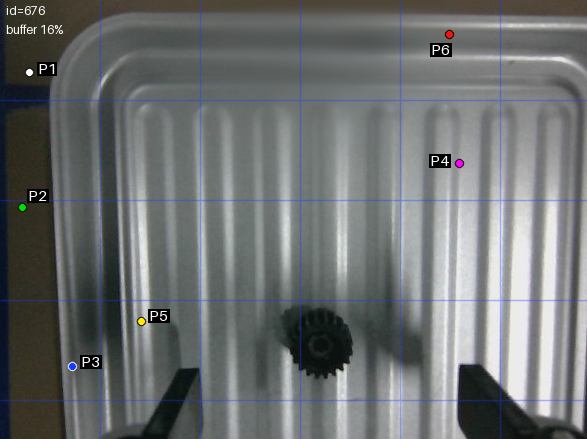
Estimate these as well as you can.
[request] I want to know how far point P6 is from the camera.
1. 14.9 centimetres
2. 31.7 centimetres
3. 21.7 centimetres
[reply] 1
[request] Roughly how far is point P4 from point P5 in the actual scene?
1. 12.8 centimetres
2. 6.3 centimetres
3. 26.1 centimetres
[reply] 1
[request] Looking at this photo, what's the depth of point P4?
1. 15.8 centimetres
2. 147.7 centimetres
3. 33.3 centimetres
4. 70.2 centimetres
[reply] 1
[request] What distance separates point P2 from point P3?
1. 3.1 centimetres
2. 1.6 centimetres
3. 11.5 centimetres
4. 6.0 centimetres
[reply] 4
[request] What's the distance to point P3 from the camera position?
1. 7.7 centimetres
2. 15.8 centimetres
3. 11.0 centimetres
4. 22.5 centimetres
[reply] 2
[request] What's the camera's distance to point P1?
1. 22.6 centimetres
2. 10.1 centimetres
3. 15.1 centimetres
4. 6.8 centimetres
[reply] 3
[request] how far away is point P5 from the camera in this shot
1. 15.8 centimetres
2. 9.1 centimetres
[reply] 1
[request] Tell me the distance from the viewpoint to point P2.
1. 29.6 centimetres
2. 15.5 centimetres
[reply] 2
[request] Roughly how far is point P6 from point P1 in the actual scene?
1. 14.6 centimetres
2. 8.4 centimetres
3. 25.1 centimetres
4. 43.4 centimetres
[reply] 1
